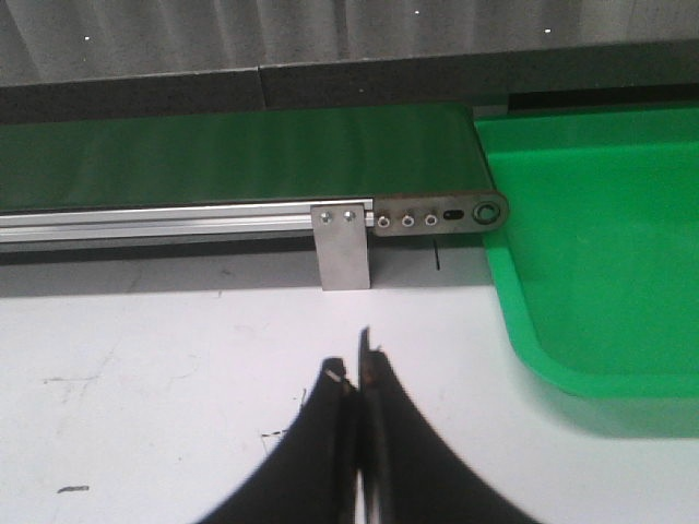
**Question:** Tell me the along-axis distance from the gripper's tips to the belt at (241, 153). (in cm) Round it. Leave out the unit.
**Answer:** 30

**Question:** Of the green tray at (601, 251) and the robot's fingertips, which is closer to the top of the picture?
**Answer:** the green tray at (601, 251)

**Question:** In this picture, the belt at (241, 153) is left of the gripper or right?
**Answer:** left

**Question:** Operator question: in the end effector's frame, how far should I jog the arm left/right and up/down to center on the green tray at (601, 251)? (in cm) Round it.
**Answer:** right 17, down 6

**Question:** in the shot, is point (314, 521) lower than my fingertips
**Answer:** yes

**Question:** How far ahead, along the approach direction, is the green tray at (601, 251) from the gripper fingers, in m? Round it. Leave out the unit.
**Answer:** 0.26

